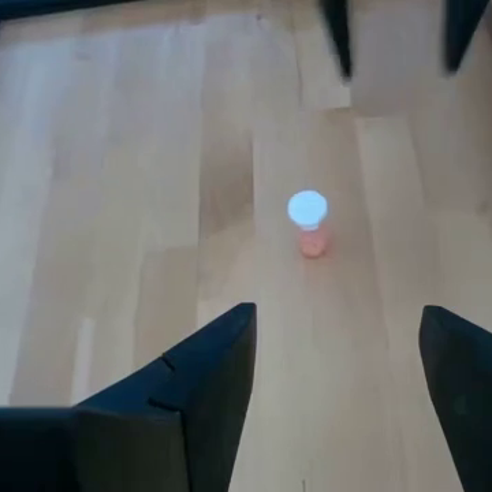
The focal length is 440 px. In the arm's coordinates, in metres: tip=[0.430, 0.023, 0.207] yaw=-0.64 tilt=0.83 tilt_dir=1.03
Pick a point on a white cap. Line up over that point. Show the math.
White cap: at (306, 204)
Going straight down, the gripper lands at: (349, 423)
Error right in the image: about -0.022 m
Error up in the image: about 0.130 m
Image right, in the arm's axes = (cos(yaw), sin(yaw)) = (cos(-0.64), sin(-0.64)) = (0.802, -0.597)
Image up, in the arm's axes = (-sin(yaw), cos(yaw)) = (0.597, 0.802)
Move = error right * image right + error up * image up = -0.022 * (0.802, -0.597) + 0.130 * (0.597, 0.802) = (0.060, 0.117) m
New position = tip + move = (0.430, 0.023) + (0.060, 0.117) = (0.490, 0.140) m
Length of the move = sqrt(0.060^2 + 0.117^2) = 0.131 m
Lined up before moving (within 0.02 m)? 0.131 >= 0.02, so no
